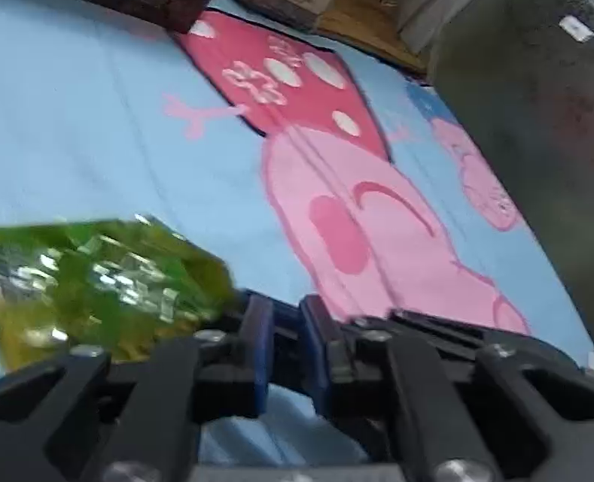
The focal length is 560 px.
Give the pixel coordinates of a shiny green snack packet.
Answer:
(90, 282)

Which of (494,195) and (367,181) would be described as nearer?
(367,181)

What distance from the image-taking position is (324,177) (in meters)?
0.319

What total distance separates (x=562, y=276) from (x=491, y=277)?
285 mm

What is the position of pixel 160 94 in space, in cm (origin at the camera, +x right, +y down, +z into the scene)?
(-6.8, -7.2, 26.5)

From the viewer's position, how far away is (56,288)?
0.156 meters

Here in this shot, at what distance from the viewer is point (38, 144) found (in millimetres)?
192

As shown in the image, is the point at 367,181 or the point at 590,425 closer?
the point at 590,425

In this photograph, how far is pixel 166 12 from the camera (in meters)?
0.304

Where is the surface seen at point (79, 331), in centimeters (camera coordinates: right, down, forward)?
(-6.2, 2.7, 15.2)

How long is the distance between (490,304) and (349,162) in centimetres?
13.9

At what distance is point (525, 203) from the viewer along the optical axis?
651 mm

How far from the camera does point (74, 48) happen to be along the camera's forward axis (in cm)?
24.1

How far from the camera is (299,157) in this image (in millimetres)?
316

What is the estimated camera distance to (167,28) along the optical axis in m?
0.312

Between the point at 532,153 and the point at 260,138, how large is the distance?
1.515 ft

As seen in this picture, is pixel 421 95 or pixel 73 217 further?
pixel 421 95

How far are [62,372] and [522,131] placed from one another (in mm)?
663
